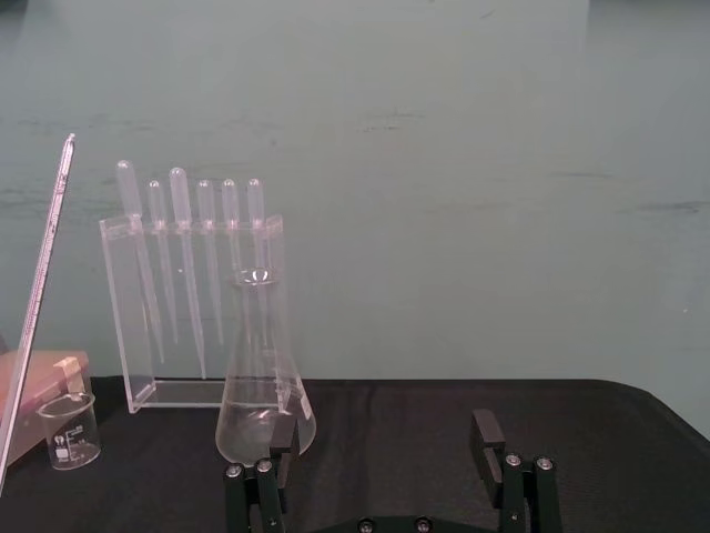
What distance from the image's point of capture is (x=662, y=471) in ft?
1.123

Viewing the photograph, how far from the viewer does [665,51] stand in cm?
62.7

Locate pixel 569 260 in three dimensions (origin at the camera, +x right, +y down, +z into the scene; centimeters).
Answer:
(34.0, -2.1, 70.4)

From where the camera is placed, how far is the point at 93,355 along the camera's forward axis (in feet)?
2.585

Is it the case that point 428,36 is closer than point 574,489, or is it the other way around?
point 574,489

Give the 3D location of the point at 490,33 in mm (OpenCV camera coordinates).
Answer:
(190, -347, 627)

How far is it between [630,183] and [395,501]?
2.009 ft

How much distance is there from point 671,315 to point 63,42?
1.063 meters

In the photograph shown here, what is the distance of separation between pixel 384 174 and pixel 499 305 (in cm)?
28.7

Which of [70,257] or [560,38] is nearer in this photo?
[560,38]

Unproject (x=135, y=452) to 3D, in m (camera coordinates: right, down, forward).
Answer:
(-0.191, 0.153, 0.371)

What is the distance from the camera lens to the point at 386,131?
2.185 feet

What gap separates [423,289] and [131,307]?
0.444 metres

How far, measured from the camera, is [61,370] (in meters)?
0.412

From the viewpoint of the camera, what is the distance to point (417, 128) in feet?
2.174

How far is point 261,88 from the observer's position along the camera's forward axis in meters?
0.661

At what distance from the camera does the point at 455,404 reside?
43.8 centimetres

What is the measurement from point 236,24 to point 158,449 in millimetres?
583

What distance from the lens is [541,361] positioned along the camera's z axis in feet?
2.445

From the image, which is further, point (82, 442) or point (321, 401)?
point (321, 401)

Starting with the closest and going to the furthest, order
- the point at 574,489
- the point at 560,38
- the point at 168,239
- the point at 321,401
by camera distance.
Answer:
the point at 574,489 < the point at 168,239 < the point at 321,401 < the point at 560,38

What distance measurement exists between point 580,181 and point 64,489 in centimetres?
73.2

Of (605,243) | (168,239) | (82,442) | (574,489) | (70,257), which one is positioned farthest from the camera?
(70,257)
